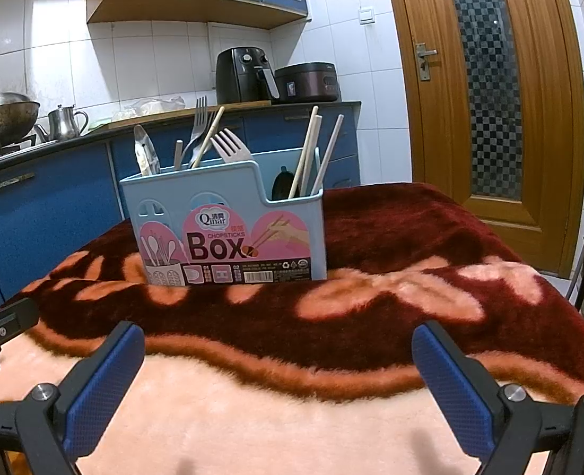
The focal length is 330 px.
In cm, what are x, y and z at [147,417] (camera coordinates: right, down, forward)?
(-7.8, 10.0, 14.8)

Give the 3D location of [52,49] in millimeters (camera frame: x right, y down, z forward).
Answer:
(-913, -724, 837)

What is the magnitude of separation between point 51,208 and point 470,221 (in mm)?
818

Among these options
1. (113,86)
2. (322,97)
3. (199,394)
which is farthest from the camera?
(322,97)

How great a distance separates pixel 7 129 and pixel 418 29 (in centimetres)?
163.1

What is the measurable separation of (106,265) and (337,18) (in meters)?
1.64

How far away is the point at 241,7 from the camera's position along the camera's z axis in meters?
1.23

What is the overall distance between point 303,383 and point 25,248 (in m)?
0.74

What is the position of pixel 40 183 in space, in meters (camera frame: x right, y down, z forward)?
(-0.574, -0.120, 0.575)

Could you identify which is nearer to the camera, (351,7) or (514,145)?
(514,145)

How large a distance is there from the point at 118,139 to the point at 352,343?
0.77 m

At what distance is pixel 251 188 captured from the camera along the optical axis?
0.26 metres

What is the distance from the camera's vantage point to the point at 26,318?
0.15 metres

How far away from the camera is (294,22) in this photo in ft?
5.11

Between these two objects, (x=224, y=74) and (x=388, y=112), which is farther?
(x=388, y=112)

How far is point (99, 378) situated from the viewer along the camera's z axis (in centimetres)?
7.4

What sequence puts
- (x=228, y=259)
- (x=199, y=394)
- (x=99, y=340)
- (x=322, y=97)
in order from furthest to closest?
(x=322, y=97) > (x=228, y=259) > (x=99, y=340) > (x=199, y=394)

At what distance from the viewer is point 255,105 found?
1.02 meters

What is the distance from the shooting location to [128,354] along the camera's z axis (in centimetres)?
9.5

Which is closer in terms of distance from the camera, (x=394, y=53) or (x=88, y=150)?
(x=88, y=150)

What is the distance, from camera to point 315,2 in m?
1.43

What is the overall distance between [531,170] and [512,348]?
54.29 inches

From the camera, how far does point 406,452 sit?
11.5cm
